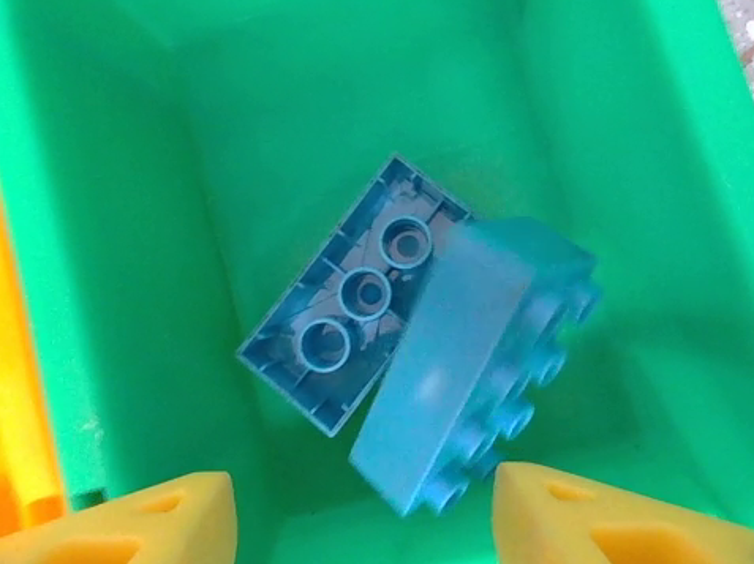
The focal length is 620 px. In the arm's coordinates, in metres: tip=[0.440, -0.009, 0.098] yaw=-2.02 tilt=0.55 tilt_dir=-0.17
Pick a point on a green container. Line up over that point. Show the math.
Green container: pixel (54, 201)
Where the gripper would land: (393, 444)
Gap right in the picture ~ -0.052 m
Gap up in the picture ~ 0.048 m
Picture right, in the arm's axes = (cos(yaw), sin(yaw)) = (cos(-2.02), sin(-2.02)) = (-0.434, -0.901)
Picture up, in the arm's axes = (-sin(yaw), cos(yaw)) = (0.901, -0.434)
Move = gap right * picture right + gap up * picture up = -0.052 * (-0.434, -0.901) + 0.048 * (0.901, -0.434) = (0.066, 0.026) m
Goal = tip + move = (0.440, -0.009) + (0.066, 0.026) = (0.506, 0.017) m
Distance to move = sqrt(0.066**2 + 0.026**2) = 0.071 m
Lined up to begin with (within 0.02 m)? 0.071 >= 0.02, so no
